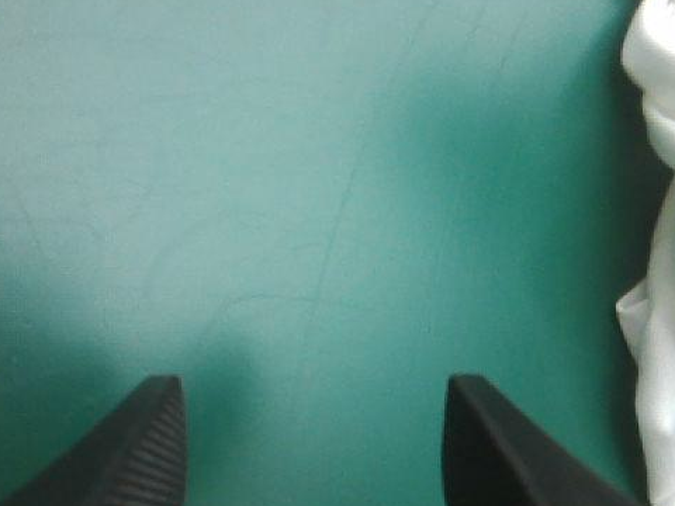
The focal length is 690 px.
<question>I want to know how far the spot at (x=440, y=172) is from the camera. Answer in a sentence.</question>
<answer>That's 8.0 inches.</answer>
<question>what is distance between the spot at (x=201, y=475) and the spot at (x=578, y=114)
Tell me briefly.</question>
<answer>Best guess: 6.2 inches.</answer>
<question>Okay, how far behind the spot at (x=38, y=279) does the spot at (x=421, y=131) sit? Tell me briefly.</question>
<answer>Close to 1.7 inches.</answer>
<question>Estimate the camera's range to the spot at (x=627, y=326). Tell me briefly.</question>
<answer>Estimated at 8.7 inches.</answer>
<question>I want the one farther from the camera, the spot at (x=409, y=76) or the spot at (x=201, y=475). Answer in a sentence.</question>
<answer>It would be the spot at (x=409, y=76).</answer>
